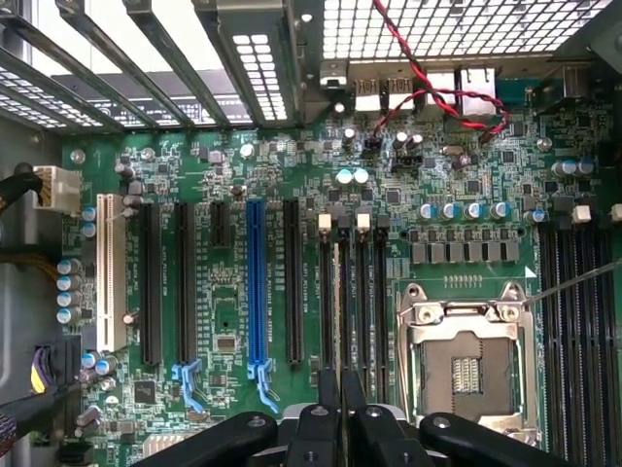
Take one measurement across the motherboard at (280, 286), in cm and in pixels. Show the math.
True size ≈ 31.0 cm
Edge pixels: (61, 288), (611, 284)
Apparent size = √((611 − 61)² + (288 − 284)²) = 550 px
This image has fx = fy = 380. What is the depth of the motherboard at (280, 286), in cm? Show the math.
Depth = focal length × true size ÷ apparent size = 380 × 31.0 ÷ 550 = 21.4 cm
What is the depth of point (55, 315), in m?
0.220
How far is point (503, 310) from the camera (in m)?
0.211
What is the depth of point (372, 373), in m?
0.215
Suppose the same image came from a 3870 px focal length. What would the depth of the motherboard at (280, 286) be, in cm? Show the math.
Depth = focal length × true size ÷ apparent size = 3870 × 31.0 ÷ 550 = 218.1 cm
